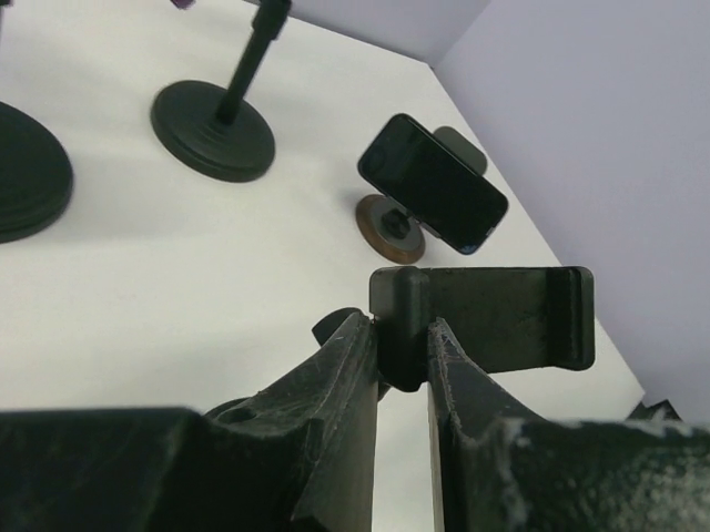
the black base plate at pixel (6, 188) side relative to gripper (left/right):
left
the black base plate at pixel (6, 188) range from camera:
11.4 inches
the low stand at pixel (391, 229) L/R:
left
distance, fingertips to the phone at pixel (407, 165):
13.4 inches
